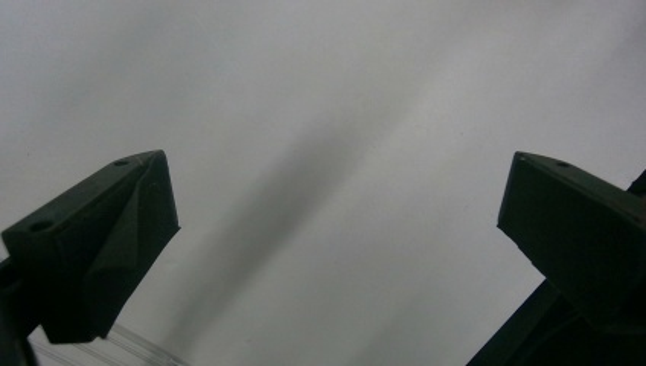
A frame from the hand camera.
Operator: Next, the distance between the white paper-covered desk seen at 343,115 and point 125,95. I need it in cm.
Robot: Roughly 9.3 cm.
Operator: Say which is more distant from the camera: point 200,327 or point 125,95.
Robot: Farther: point 200,327
Operator: What is the true 3D distance from point 200,327 to point 540,48? I need it in cm.
Robot: Roughly 21.7 cm.
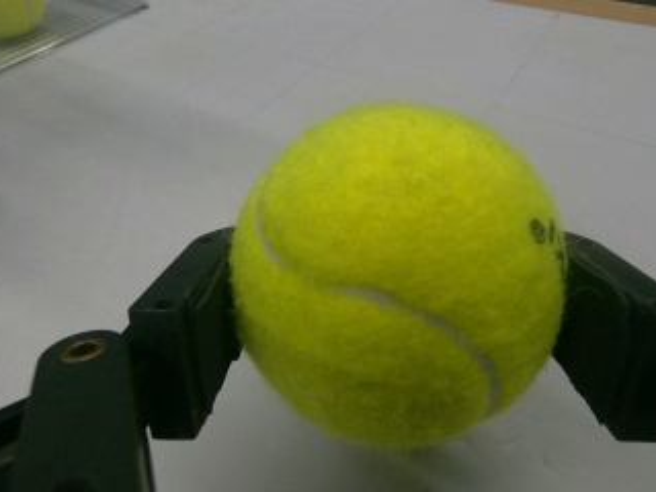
Operator: Next, the distance between point 64,113 and the tennis ball seen at 396,275. I need it in cm.
Robot: Roughly 29.0 cm.
Operator: Say which is more distant from the camera: the tennis ball seen at 396,275 or point 486,111.
Robot: Farther: point 486,111
Operator: What is the true 3D distance from point 486,111 to point 575,87? I need it in cm.
Robot: Roughly 6.0 cm.
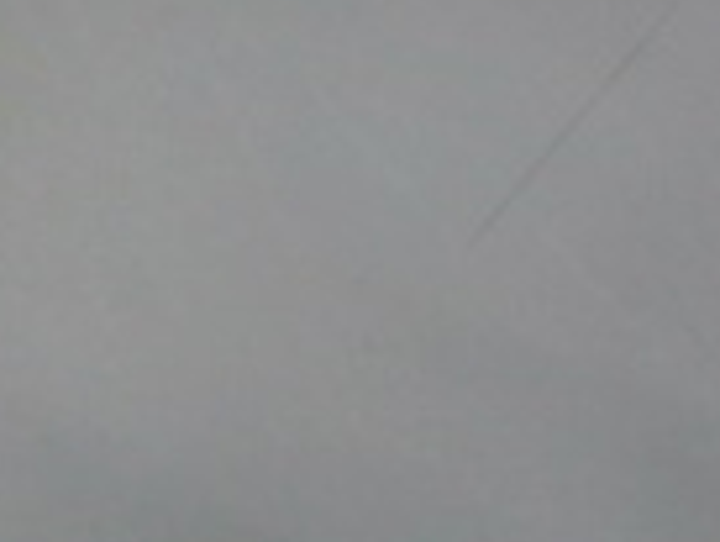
Operator: Next, the distance between point 312,249 and point 181,123. I need it in cm.
Robot: Roughly 4.7 cm.
Operator: What is the true 3D distance from point 370,118 to point 44,102? I need it in cm.
Robot: Roughly 6.7 cm.
